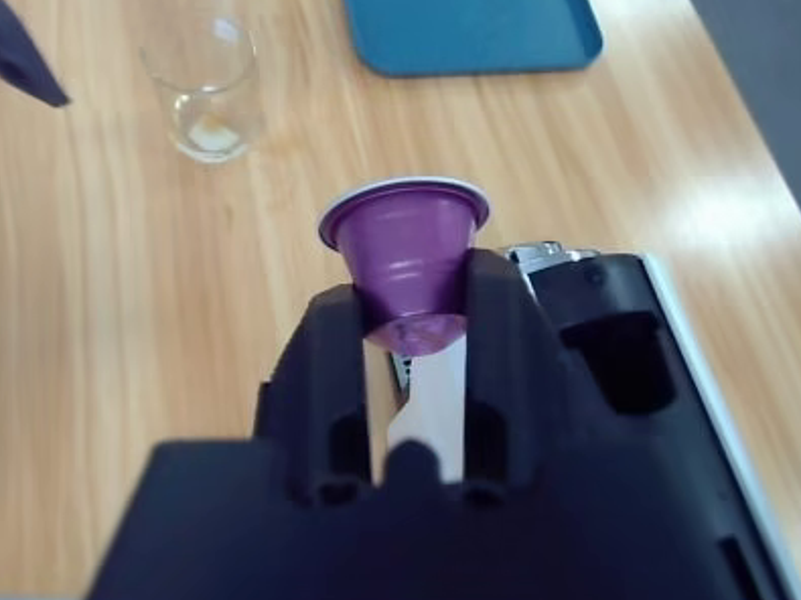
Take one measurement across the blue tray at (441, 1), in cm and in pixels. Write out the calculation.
True span ~ 24.3 cm
Opposite edges: (345, 2), (589, 2)
Apparent span = 589 - 345 = 244 px
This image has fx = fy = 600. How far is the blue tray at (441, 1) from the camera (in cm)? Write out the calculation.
Distance = focal length * true span / apparent span = 600 * 24.3 / 244 = 59.8 cm
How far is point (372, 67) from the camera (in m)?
0.519
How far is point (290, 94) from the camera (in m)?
0.500
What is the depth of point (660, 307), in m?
0.239
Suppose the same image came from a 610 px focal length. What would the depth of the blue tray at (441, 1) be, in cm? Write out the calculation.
Distance = focal length * true span / apparent span = 610 * 24.3 / 244 = 60.8 cm
